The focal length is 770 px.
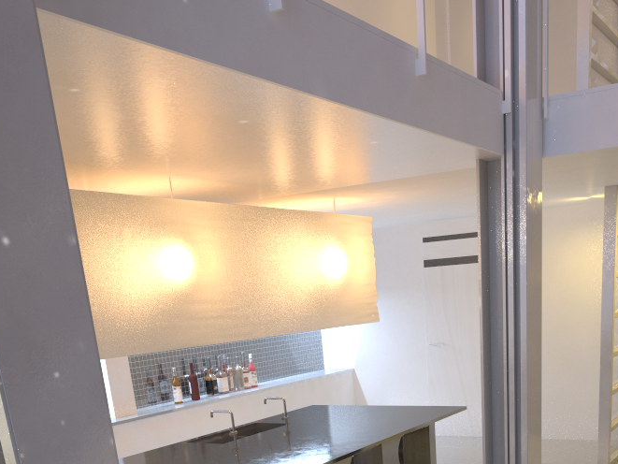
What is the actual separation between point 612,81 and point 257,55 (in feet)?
9.78

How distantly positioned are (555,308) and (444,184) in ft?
5.09

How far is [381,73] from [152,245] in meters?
0.85

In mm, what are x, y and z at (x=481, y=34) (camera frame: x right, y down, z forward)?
(512, -535, 2640)

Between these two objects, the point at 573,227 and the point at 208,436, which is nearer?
the point at 208,436

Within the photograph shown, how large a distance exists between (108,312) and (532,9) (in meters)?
1.46

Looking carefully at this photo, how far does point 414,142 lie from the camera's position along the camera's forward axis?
2244 millimetres

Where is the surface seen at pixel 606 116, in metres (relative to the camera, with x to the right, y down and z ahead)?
(0.88, -0.32, 2.54)

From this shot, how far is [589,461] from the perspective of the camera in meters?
3.64

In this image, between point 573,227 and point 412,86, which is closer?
point 412,86

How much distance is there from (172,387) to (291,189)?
137 cm

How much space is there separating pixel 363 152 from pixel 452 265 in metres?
2.47

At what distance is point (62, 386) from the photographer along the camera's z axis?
99cm

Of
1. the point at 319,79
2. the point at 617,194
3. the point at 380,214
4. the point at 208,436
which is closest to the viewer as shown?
the point at 319,79

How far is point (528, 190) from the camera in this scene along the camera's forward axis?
2.50m

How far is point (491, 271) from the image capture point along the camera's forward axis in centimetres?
261

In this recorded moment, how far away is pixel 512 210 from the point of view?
98.8 inches

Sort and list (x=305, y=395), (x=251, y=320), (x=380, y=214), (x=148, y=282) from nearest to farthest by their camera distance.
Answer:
(x=148, y=282) → (x=251, y=320) → (x=380, y=214) → (x=305, y=395)

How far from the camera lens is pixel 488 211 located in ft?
8.62

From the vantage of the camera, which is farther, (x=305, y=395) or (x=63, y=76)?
(x=305, y=395)

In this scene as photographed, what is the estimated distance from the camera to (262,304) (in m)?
2.79

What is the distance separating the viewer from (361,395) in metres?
5.00

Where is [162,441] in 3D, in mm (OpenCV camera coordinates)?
(-695, 906, 3570)
